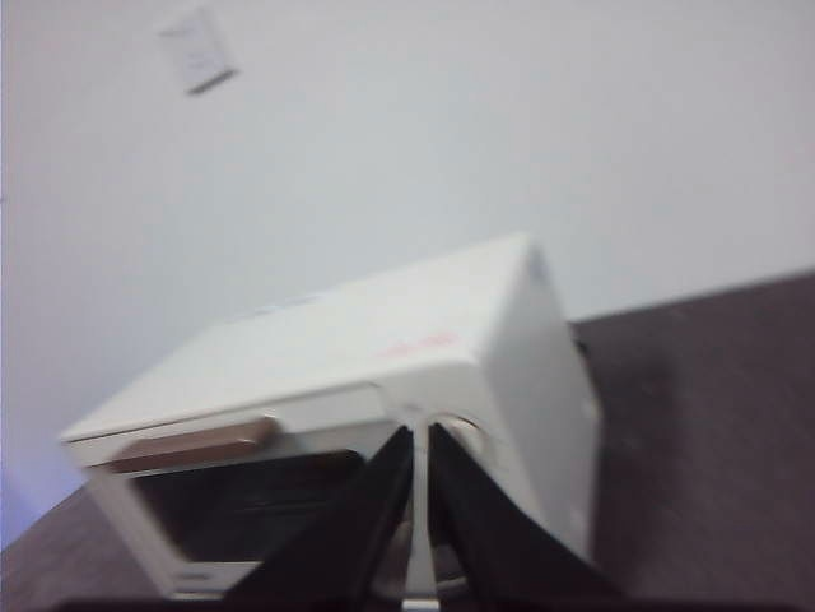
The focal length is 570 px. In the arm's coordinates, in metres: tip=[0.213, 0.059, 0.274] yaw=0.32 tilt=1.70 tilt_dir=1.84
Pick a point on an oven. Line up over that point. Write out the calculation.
Oven: pixel (383, 370)
Spot straight below the gripper: below the picture
Error right in the picture ≈ -0.036 m
Error up in the picture ≈ 0.187 m
Picture right, in the arm's axes = (cos(yaw), sin(yaw)) = (cos(0.32), sin(0.32)) = (0.949, 0.315)
Picture up, in the arm's axes = (-sin(yaw), cos(yaw)) = (-0.315, 0.949)
Move = error right × picture right + error up × picture up = -0.036 × (0.949, 0.315) + 0.187 × (-0.315, 0.949) = (-0.093, 0.166) m
Target = tip + move = (0.213, 0.059) + (-0.093, 0.166) = (0.120, 0.225) m
Distance to move = √((-0.093)² + 0.166²) = 0.190 m
Lined up to begin with (within 0.02 m)? 0.190 ≥ 0.02, so no
